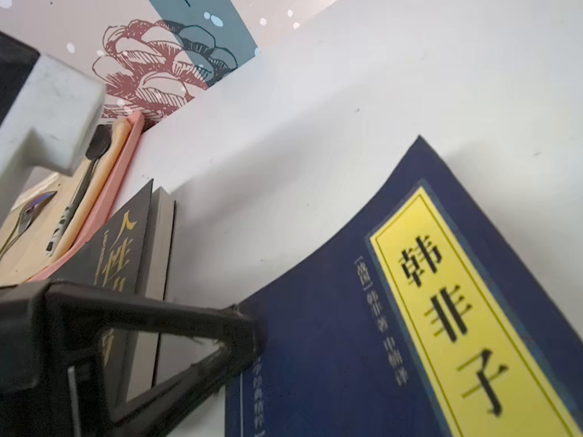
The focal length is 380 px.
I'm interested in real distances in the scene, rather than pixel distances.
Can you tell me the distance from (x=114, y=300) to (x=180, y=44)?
1.365 feet

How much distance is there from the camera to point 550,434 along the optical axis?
79 mm

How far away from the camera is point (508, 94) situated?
6.25 inches

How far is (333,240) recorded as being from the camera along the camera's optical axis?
16.4cm

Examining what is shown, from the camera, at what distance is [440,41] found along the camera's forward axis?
22.2 cm

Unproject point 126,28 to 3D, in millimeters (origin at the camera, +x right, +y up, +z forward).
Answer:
(-197, 212, 471)

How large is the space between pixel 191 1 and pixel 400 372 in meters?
0.451

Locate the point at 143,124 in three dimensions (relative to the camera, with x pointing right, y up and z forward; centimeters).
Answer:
(-20.9, 12.5, 55.8)

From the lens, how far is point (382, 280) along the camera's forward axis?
131 millimetres

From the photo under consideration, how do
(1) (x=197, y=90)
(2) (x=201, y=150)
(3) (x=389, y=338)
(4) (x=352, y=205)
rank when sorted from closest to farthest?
(3) (x=389, y=338) → (4) (x=352, y=205) → (2) (x=201, y=150) → (1) (x=197, y=90)

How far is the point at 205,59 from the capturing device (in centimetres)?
48.7

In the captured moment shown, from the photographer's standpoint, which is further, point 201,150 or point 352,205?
point 201,150

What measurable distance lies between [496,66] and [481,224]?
0.333 ft

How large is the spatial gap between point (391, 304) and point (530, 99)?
98 mm

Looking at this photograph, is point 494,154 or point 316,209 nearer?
point 494,154

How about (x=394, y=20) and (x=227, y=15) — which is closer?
(x=394, y=20)

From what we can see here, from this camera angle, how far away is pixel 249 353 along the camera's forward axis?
0.153 m

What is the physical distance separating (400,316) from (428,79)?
5.42 inches

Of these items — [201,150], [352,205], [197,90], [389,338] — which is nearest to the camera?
[389,338]

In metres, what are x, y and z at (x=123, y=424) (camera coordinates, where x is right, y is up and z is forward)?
(-0.057, -0.066, 0.133)

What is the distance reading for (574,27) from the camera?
0.160m

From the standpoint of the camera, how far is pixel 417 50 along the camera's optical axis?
0.757 ft

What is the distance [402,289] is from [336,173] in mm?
98
